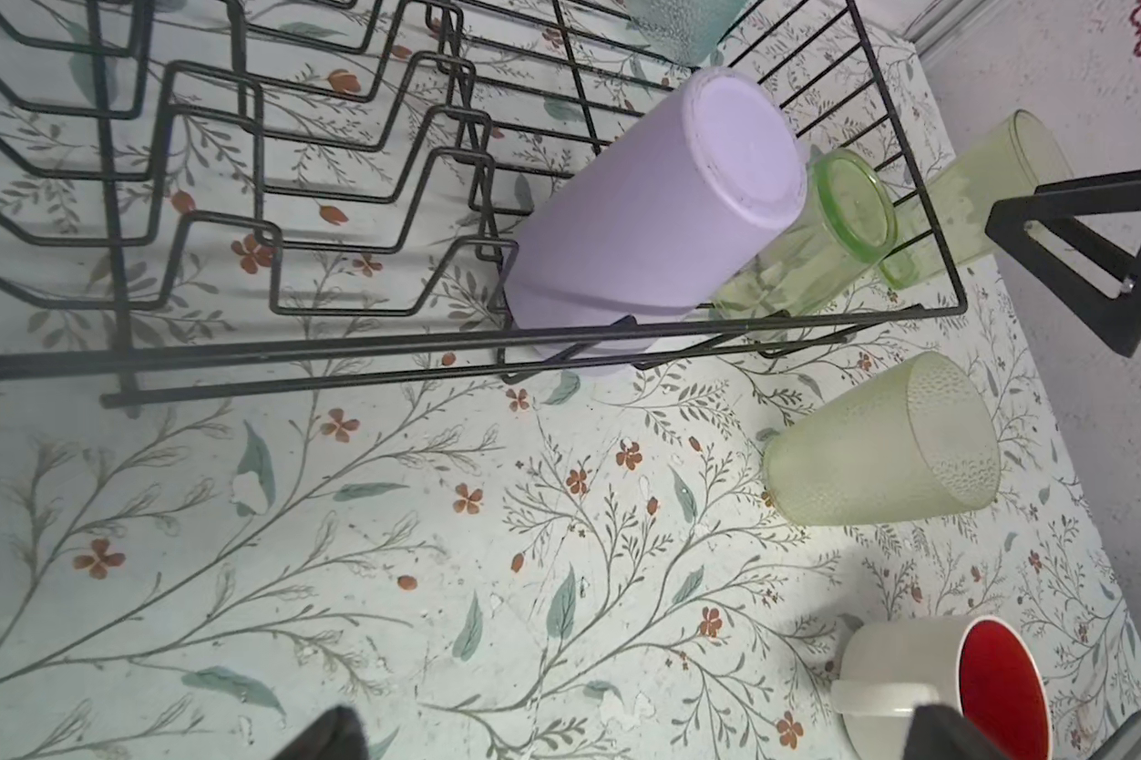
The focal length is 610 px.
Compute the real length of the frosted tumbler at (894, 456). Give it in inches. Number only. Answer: 5.1
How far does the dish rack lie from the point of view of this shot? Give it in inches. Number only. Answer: 9.7
